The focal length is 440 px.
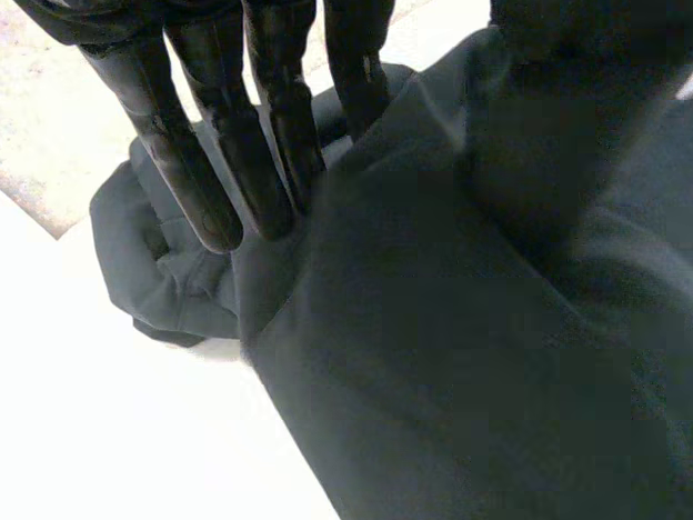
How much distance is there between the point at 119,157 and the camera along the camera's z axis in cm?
71.0

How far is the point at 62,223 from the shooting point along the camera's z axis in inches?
28.82

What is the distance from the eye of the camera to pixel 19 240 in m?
0.652

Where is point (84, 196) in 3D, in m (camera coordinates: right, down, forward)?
(-0.435, -0.106, 0.721)

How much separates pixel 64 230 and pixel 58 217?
0.083ft

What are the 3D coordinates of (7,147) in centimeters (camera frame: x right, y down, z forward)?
(-51.4, -17.1, 65.7)

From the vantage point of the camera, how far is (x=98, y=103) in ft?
2.184

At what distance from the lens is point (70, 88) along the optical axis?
2.115 ft

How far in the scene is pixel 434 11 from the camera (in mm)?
685

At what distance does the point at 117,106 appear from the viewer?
2.215ft

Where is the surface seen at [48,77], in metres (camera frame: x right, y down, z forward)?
(-0.433, -0.266, 0.631)

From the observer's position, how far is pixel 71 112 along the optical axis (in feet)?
2.166

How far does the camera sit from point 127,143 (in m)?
0.704

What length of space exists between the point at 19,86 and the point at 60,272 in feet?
0.944
